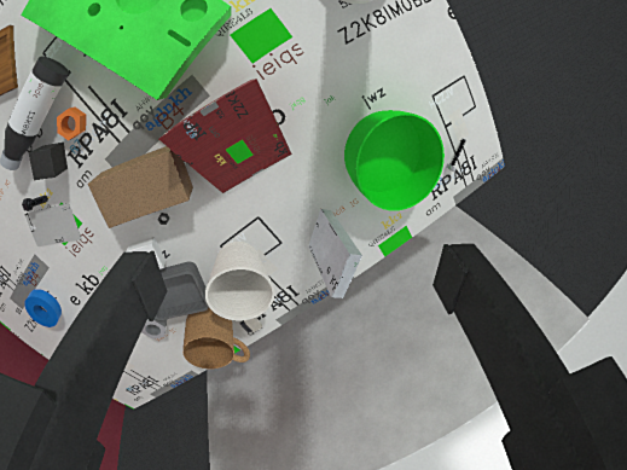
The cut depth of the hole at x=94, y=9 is 9 millimeters.
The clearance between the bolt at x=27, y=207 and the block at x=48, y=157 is 29 millimeters.
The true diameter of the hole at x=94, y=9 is 15 millimeters.
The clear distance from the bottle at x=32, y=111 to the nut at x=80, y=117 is 15 millimeters.
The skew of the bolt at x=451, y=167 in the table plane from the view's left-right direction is 67 deg.
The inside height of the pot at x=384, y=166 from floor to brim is 47 millimeters.
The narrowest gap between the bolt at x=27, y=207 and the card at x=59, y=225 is 7 millimeters.
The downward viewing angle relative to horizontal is 57 deg.
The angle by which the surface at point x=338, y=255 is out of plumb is 0 deg.
